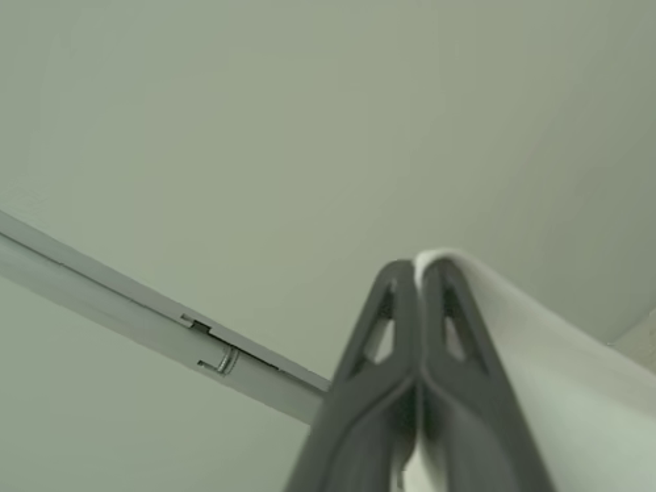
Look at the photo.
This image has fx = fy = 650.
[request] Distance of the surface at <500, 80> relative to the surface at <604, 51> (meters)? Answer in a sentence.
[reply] The Euclidean distance from the surface at <604, 51> to the surface at <500, 80> measures 0.079 meters.
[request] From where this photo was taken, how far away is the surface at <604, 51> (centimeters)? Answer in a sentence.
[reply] From the viewpoint of this photo, the surface at <604, 51> is 46.3 centimeters away.
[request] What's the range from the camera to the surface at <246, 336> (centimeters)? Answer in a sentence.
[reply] Along the camera's viewing axis, the surface at <246, 336> is 69.1 centimeters out.
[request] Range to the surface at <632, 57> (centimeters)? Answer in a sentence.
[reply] From where the picture was taken, the surface at <632, 57> is about 46.2 centimeters away.
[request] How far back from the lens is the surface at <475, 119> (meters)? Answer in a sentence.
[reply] The surface at <475, 119> sits 0.511 meters from the camera.
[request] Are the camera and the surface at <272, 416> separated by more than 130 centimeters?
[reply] No
